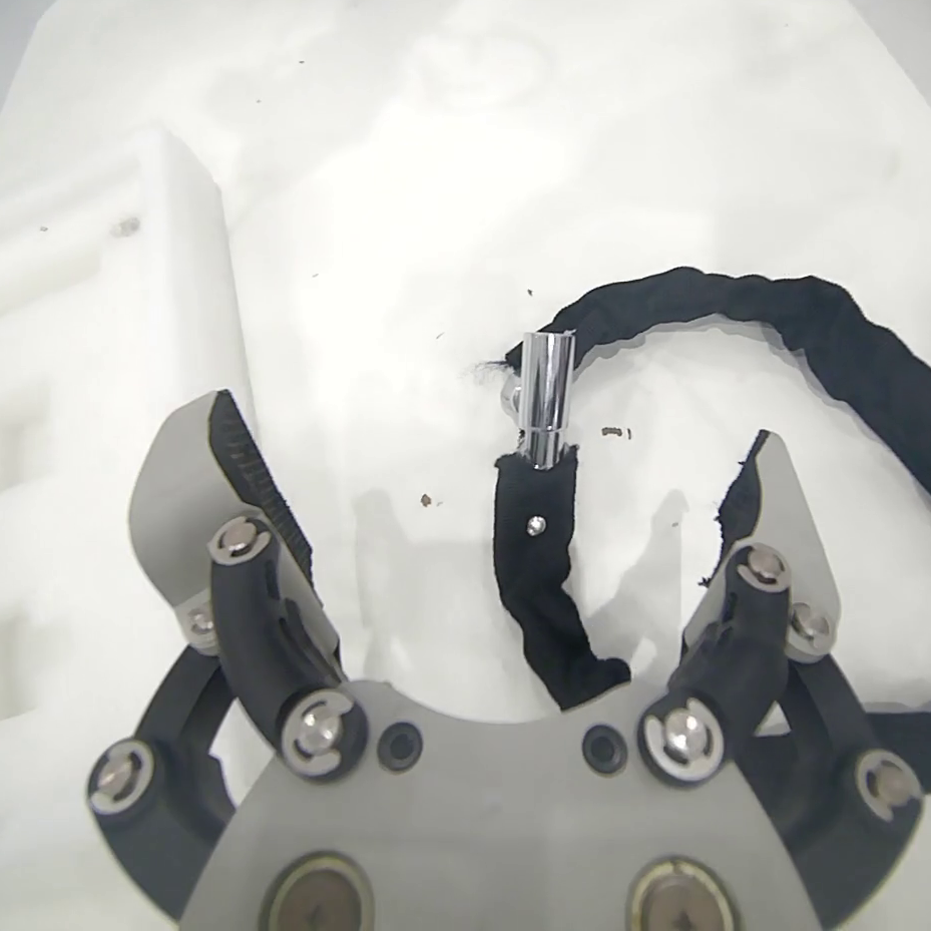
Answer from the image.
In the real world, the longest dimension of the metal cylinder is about 2 inches.
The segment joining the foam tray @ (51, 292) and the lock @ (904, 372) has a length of 15 inches.
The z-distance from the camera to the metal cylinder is 7 inches.
